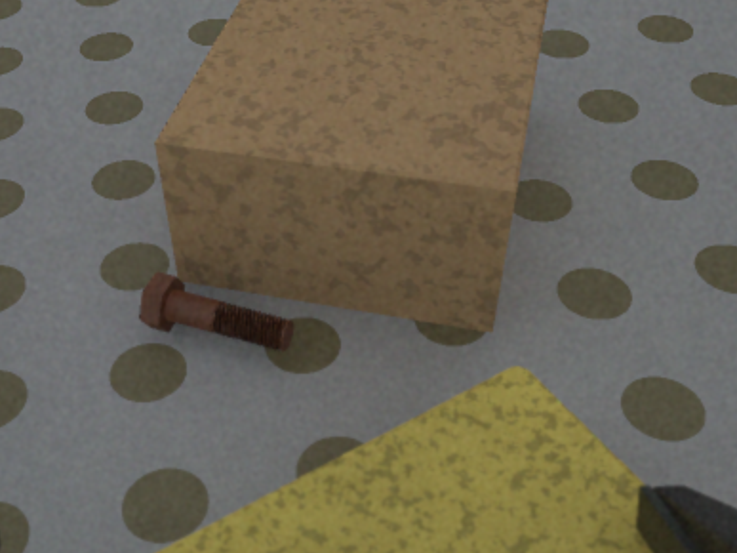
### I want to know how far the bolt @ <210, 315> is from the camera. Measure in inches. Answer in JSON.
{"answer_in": 8.6}

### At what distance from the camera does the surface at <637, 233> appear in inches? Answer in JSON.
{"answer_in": 10.1}

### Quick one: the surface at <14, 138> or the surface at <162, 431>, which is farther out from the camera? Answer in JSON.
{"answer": "surface at <14, 138>"}

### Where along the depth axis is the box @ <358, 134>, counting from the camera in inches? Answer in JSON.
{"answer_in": 8.3}

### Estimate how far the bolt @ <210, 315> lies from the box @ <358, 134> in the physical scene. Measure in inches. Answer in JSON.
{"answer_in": 2.1}

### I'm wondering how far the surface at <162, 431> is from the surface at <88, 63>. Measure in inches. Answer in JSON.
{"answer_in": 6.1}

